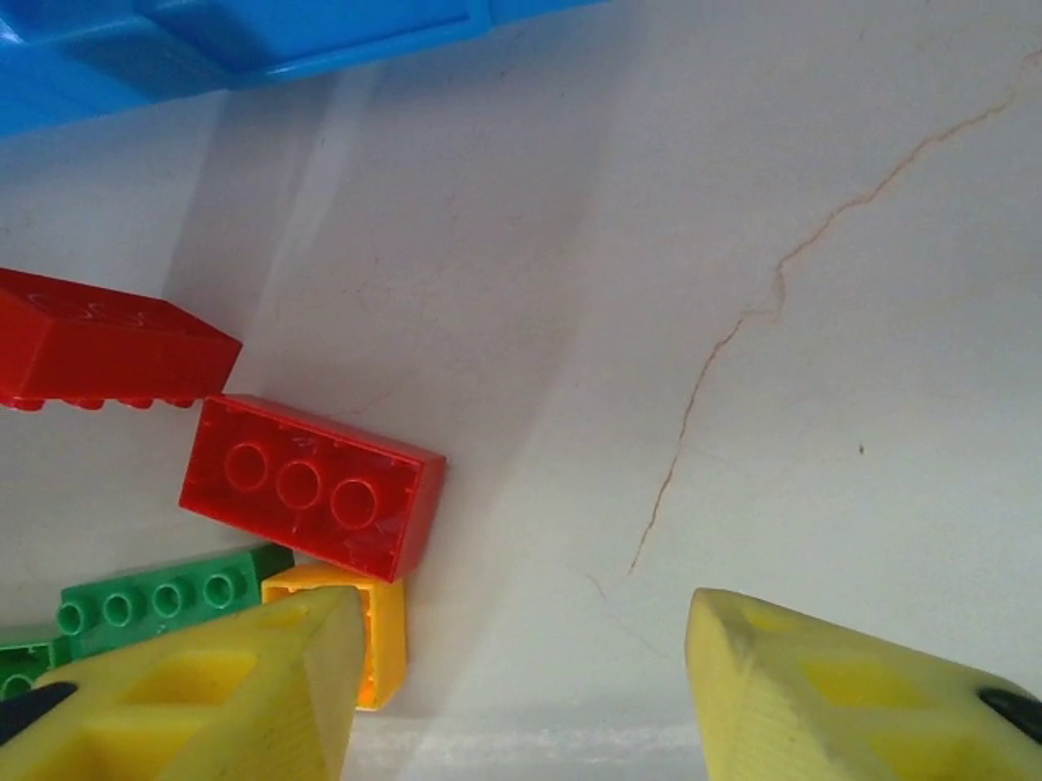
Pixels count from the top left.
the red lego @ (310, 485)_width (centimetres): 3.4
the yellow lego @ (383, 628) to the red lego @ (310, 485) dist (centimetres): 4.2
the red lego @ (310, 485) longest dimension (centimetres): 6.7
